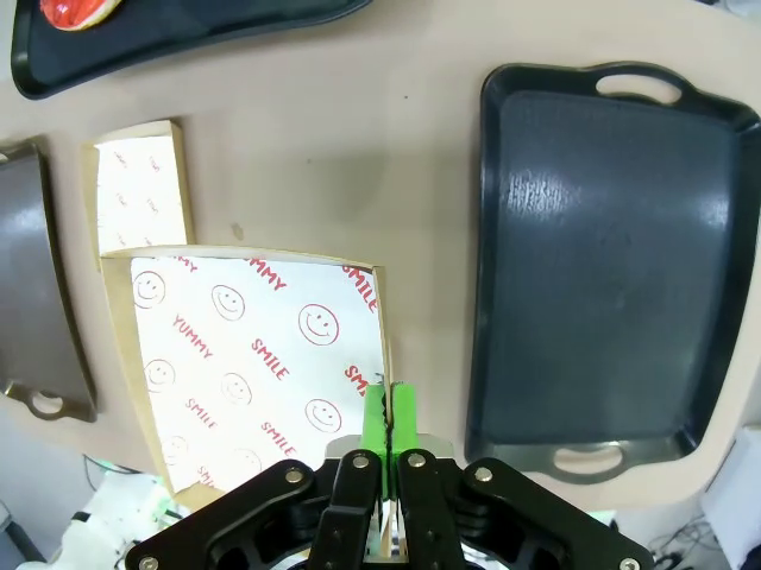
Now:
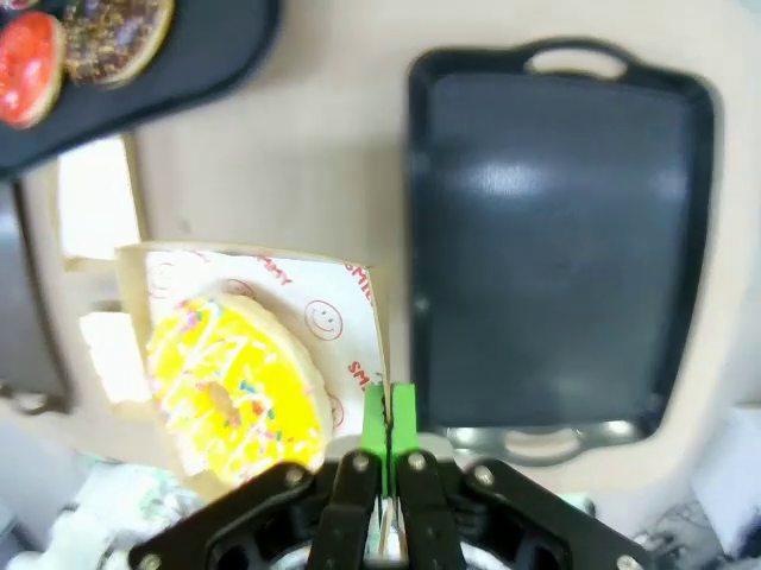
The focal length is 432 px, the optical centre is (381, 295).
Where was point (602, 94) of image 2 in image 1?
[658, 119]
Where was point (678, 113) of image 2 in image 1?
[725, 140]
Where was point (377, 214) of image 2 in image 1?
[441, 227]
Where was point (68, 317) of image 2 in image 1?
[97, 317]
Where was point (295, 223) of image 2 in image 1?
[356, 233]
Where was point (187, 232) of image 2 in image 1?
[238, 238]
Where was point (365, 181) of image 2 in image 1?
[431, 193]
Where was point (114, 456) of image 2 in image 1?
[131, 466]
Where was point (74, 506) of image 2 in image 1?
[85, 515]
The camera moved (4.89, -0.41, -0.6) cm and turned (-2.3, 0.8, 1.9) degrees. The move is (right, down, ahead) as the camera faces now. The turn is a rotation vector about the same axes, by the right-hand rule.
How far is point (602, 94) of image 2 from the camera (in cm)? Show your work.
Match in image 1: (658, 119)
Lens distortion: too large to triangulate
Depth by eye ≈ 30.9 cm
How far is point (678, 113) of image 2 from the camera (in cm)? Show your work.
Match in image 1: (725, 140)
Lens distortion: too large to triangulate
Depth by eye ≈ 30.3 cm
